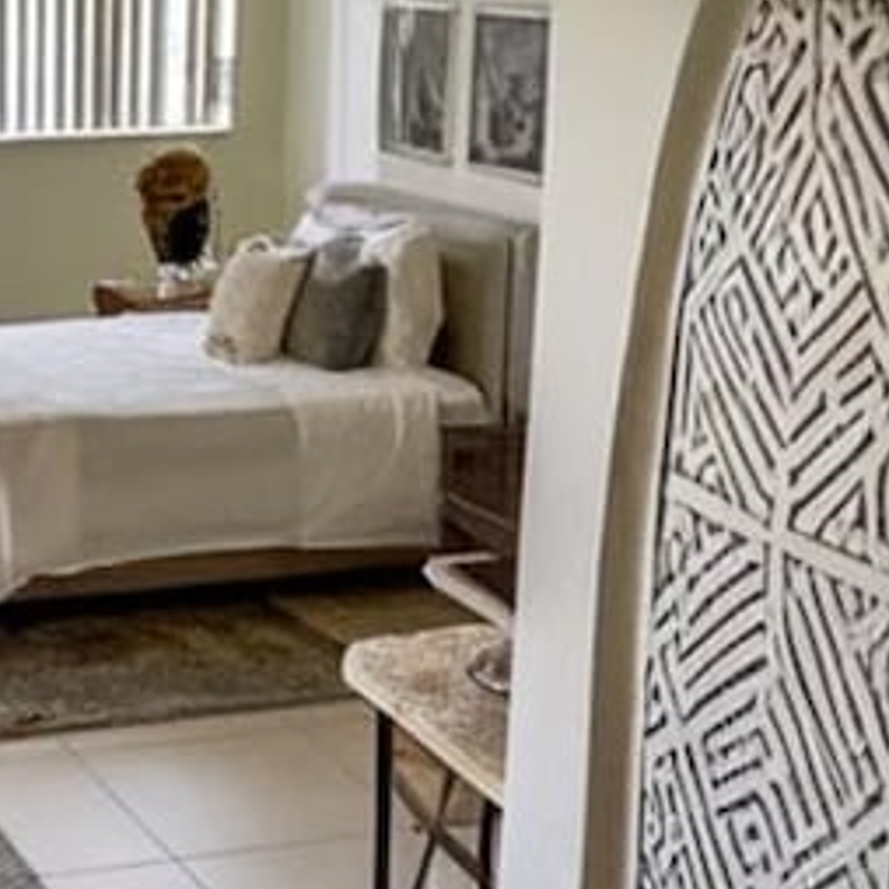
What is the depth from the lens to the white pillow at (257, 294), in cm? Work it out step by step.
Opposite edges: (272, 239), (235, 365)
Actual size across the line of sight ≈ 34.6 cm
Size in the image = √((272 − 235)² + (365 − 239)²) = 131 px
Focal length ≈ 2000 px
Distance = focal length × actual size / size in the image = 2000 × 34.6 / 131 = 528.2 cm
